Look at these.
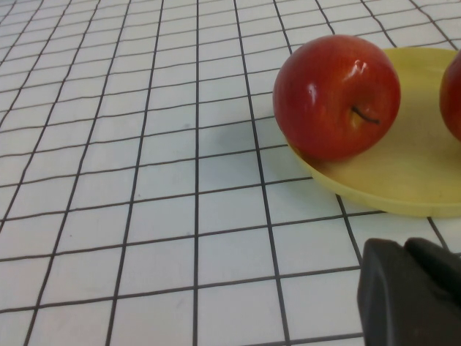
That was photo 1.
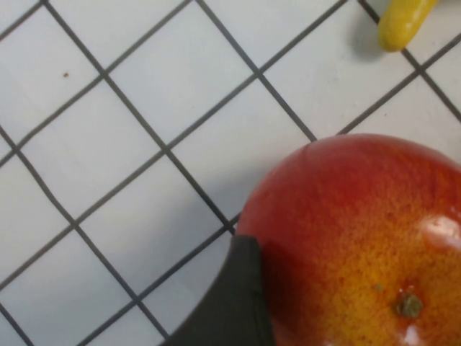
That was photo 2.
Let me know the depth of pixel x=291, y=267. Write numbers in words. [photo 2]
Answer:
ten centimetres
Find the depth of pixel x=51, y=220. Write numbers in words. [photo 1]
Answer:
thirty-two centimetres
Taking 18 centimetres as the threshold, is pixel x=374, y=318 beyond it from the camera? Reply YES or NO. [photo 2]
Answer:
NO
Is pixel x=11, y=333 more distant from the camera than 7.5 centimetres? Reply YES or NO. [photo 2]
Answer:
YES
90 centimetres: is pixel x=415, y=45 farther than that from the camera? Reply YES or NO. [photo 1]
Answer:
NO
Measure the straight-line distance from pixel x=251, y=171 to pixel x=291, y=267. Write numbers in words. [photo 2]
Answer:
eight centimetres
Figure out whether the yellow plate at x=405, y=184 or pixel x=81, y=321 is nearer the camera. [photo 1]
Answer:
pixel x=81, y=321
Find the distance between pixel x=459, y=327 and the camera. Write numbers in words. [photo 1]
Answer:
seven centimetres
